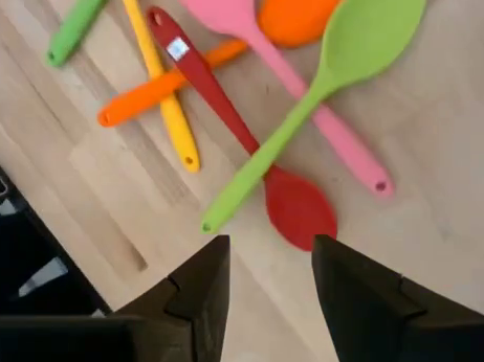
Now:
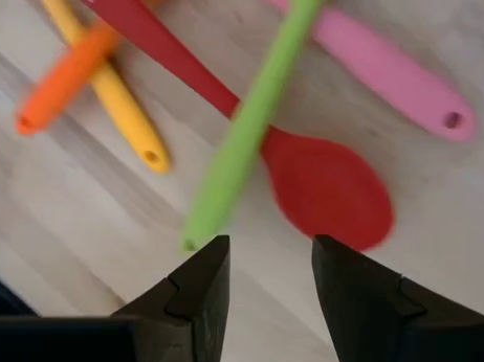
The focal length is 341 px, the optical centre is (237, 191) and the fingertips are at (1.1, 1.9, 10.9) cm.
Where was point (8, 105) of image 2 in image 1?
[90, 99]
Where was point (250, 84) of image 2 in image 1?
[267, 138]
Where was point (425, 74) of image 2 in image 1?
[370, 157]
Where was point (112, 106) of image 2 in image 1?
[170, 122]
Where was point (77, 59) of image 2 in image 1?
[153, 87]
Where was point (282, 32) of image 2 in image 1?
[293, 111]
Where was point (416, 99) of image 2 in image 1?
[363, 169]
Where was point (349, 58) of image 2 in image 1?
[329, 136]
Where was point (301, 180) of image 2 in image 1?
[285, 201]
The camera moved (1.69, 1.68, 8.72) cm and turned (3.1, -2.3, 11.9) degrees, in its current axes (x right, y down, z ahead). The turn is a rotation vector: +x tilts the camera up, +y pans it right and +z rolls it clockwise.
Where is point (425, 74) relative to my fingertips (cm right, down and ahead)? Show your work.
Match in image 1: (370, 157)
Lens distortion: small
Corrected for the turn = (370, 157) rotated by (-3.1, 2.3, -11.9) degrees = (377, 147)
Disparity in y = 147 - 74 = 73 px
Pixels from centre = 147 - 191 = -44 px
Depth = (focal length * move down - pixels from centre * move ahead) / disparity = (341 * 1.68 - (-44) * 8.72) / 73 = (572.88 - (-383.68)) / 73 = 956.56 / 73 = 13.1 cm
Right of the camera = (x - centre x) * depth / focal length = (425 - 237) * 13.1 / 341 = 7.2 cm
Down from the camera = (y - centre y) * depth / focal length = (74 - 191) * 13.1 / 341 = -4.5 cm
From the fingertips = (right, down, depth) - fingertips = (7.2, -4.5, 13.1) - (1.1, 1.9, 10.9) = (6.1, -6.4, 2.2) cm
Would the fingertips close on that exact spot? no
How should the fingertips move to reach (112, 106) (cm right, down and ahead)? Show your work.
Match in image 1: (170, 122)
Lens distortion: small
Corrected for the turn = (170, 122) rotated by (-3.1, 2.3, -11.9) degrees = (174, 155)
Disparity in x = 174 - 112 = 62 px
Pixels from centre = 174 - 237 = -63 px
Depth = (focal length * move right - pixels from centre * move ahead) / disparity = (341 * 1.69 - (-63) * 8.72) / 62 = (576.29 - (-549.36)) / 62 = 1125.65 / 62 = 18.2 cm
Right of the camera = (x - centre x) * depth / focal length = (112 - 237) * 18.2 / 341 = -6.7 cm
Down from the camera = (y - centre y) * depth / focal length = (106 - 191) * 18.2 / 341 = -4.5 cm
From the fingertips = (right, down, depth) - fingertips = (-6.7, -4.5, 18.2) - (1.1, 1.9, 10.9) = (-7.8, -6.4, 7.3) cm
Would the fingertips close on that exact spot? no
